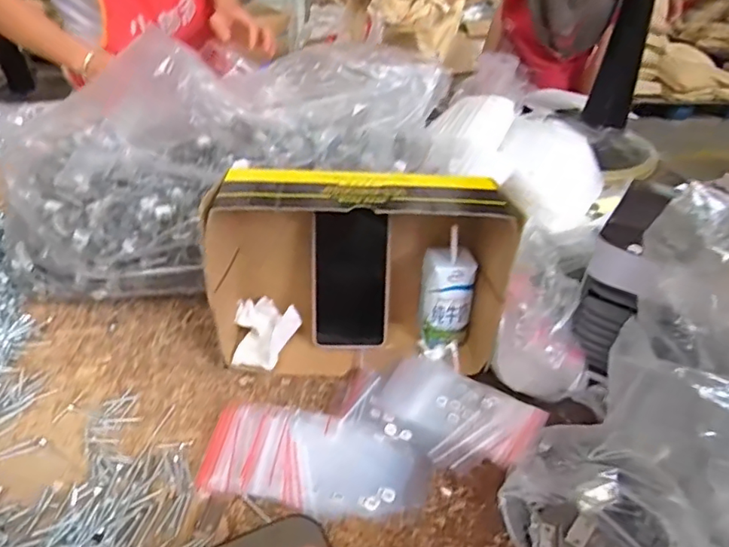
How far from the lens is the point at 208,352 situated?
1.876 feet

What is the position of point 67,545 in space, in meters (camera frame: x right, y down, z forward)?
(-0.217, 0.198, 0.391)

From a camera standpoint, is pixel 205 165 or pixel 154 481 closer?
pixel 154 481

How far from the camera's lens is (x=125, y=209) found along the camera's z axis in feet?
1.861

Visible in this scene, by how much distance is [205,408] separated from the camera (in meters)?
0.514

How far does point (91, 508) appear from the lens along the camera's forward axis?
41.6 centimetres

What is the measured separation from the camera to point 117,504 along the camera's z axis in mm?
424

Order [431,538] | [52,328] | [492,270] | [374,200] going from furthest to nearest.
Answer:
[52,328] > [492,270] > [374,200] > [431,538]

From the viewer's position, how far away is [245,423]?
0.472 metres

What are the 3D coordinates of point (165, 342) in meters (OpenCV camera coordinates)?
(-0.217, 0.075, 0.583)

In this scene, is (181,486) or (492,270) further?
(492,270)

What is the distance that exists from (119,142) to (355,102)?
0.264 m

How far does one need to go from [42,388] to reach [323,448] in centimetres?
28.2

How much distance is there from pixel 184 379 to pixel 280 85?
13.08 inches

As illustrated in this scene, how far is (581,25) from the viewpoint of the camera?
1.011 m

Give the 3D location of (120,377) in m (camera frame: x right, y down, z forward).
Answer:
(-0.246, 0.105, 0.541)

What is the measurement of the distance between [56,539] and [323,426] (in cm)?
21.8

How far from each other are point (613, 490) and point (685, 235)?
0.221m

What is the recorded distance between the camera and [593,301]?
550mm

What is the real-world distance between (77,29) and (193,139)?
0.611 m

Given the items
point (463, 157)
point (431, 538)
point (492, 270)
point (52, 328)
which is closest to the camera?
point (431, 538)

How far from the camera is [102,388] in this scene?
52.7cm

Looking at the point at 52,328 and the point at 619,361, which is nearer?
the point at 619,361
